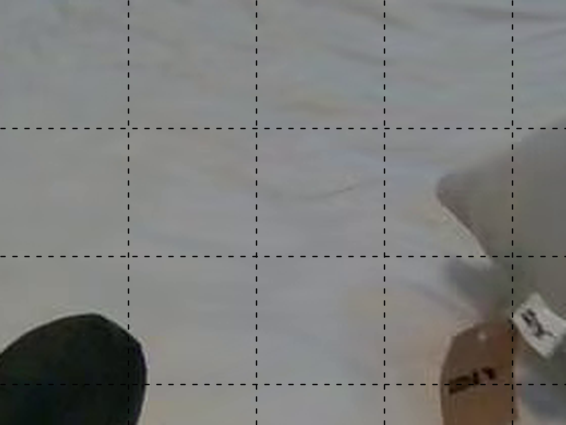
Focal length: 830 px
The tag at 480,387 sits 316 mm from the camera.
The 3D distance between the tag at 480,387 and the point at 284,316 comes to 113 mm.
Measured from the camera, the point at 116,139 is 573 mm away.
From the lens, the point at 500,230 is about 329 mm away.
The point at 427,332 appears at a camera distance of 370 mm.
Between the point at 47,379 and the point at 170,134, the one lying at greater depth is the point at 170,134.
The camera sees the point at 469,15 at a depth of 632 mm.
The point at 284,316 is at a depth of 397 mm.
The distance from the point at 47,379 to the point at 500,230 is 271 mm.
